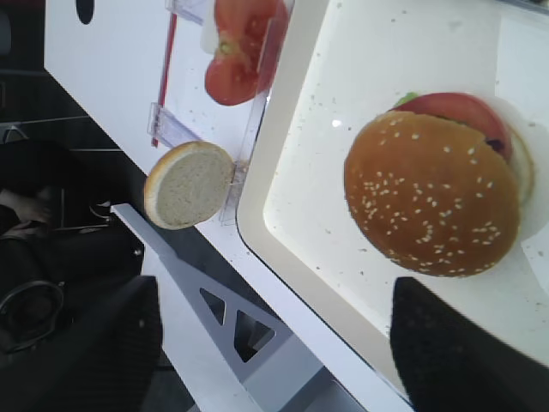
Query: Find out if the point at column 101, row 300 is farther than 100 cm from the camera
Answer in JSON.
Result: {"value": false}
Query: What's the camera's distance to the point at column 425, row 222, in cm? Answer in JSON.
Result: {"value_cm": 19.8}
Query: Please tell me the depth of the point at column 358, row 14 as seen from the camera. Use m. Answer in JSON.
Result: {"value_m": 0.277}
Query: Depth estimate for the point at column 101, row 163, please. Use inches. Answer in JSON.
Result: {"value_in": 79.0}
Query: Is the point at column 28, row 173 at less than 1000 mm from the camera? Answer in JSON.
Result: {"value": false}
